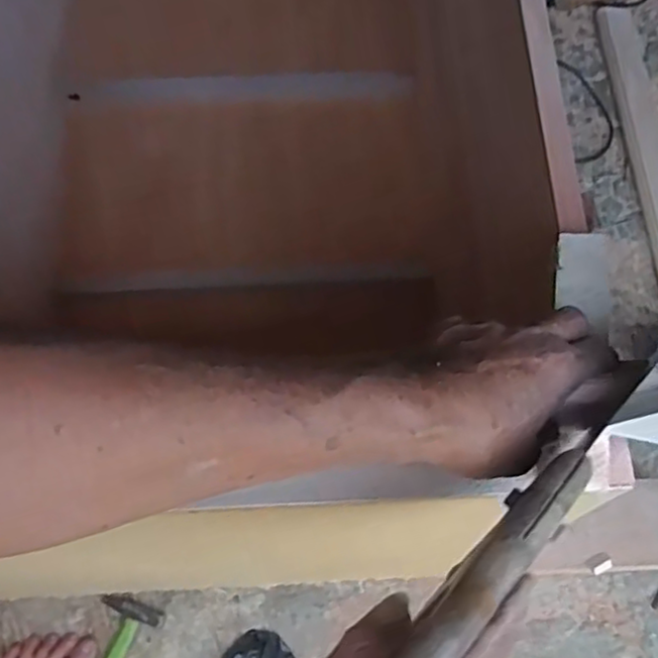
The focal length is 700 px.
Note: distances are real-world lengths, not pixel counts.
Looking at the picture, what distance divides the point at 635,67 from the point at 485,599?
4.366ft

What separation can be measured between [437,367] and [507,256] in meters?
0.692

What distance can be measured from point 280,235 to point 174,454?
884mm

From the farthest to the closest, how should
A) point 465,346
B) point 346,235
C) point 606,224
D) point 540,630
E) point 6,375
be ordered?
point 606,224 → point 346,235 → point 540,630 → point 465,346 → point 6,375

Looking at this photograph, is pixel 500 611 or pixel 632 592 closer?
pixel 500 611

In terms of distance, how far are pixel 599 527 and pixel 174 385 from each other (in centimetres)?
82.3

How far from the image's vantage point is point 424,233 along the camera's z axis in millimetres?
1057

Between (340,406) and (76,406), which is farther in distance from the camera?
(340,406)

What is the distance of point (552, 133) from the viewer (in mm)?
542

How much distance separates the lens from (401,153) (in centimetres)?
107.9

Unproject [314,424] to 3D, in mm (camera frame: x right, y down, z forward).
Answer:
(-6, 40, 288)

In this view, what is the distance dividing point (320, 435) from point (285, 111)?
0.993 meters

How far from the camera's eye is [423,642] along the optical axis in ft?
0.884

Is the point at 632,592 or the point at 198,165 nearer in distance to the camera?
the point at 632,592

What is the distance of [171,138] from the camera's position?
117.9 centimetres

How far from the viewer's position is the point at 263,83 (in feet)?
4.109

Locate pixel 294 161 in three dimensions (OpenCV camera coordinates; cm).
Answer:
(-5.4, -25.2, 113.4)

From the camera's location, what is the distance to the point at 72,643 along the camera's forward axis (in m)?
0.908

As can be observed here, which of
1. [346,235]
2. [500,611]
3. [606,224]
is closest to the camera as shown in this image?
[500,611]

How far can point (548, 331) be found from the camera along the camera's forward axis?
0.385 metres

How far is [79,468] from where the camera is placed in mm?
239

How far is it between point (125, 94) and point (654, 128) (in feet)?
3.039

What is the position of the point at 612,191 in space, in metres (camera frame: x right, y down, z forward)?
(0.489, -0.231, 1.249)
